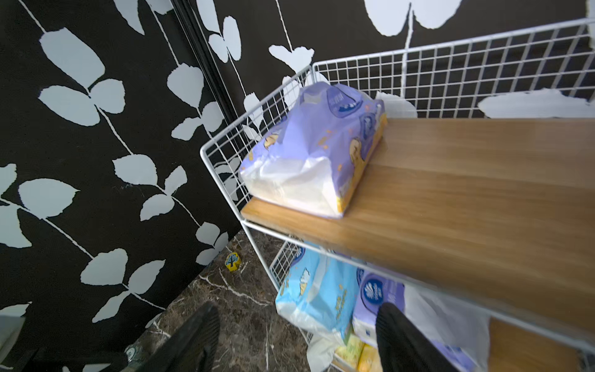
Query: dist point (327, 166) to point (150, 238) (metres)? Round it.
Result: Around 0.65 metres.
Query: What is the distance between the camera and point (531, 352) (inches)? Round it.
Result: Roughly 8 inches.
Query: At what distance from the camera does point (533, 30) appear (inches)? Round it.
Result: 9 inches from the camera.
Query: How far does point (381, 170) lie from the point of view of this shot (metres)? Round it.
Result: Looks like 0.19 metres.
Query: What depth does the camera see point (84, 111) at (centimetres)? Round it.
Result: It's 44 centimetres away.
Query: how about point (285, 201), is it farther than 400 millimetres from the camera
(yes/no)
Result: no
